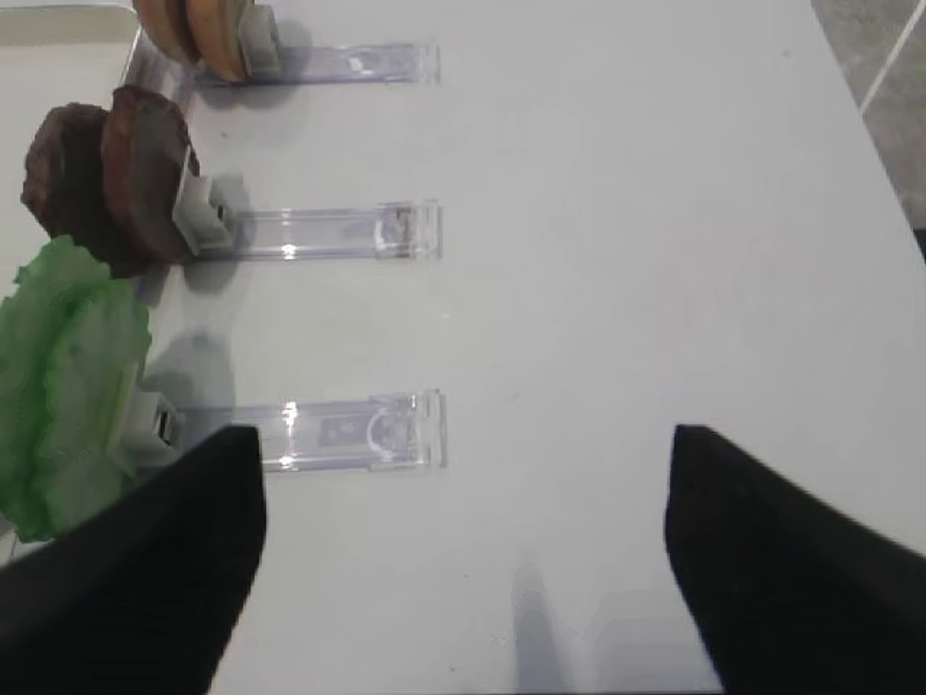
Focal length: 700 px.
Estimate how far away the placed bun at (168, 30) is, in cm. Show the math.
True span ≈ 2.4 cm
Edges: (149, 36), (188, 26)
Span in pixels = √((188 - 149)² + (36 - 26)²) = 40 px
Distance = focal length · true span / span in pixels = 700 · 2.4 / 40 = 42.0 cm
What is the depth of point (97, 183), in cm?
35.8
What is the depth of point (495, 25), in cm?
50.7
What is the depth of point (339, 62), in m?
0.489
